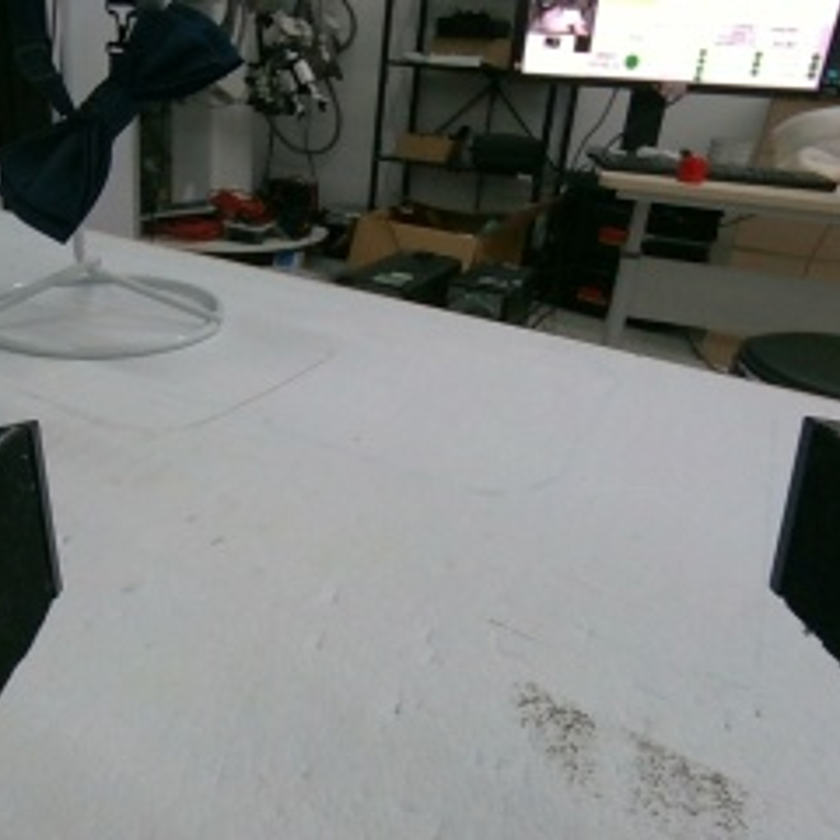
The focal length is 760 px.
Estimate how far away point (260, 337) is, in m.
0.409
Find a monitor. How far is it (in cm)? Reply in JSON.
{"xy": [733, 43], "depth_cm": 148.1}
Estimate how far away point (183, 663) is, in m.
0.186
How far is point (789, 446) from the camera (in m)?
0.329
